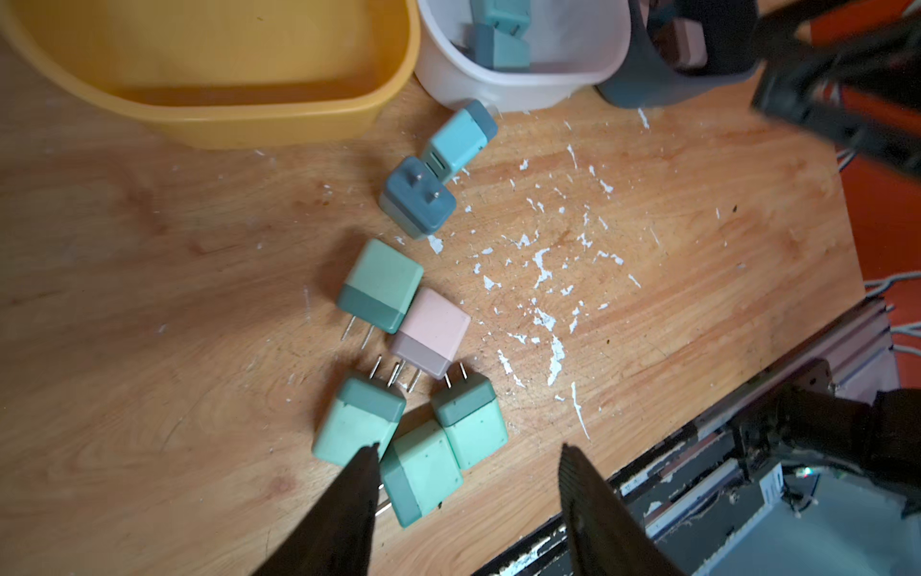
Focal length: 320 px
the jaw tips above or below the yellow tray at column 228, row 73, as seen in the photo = below
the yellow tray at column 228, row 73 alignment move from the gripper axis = left 144 mm, then up 104 mm
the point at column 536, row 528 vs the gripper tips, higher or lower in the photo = lower
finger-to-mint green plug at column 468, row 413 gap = 123 mm
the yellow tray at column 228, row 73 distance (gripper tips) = 242 mm
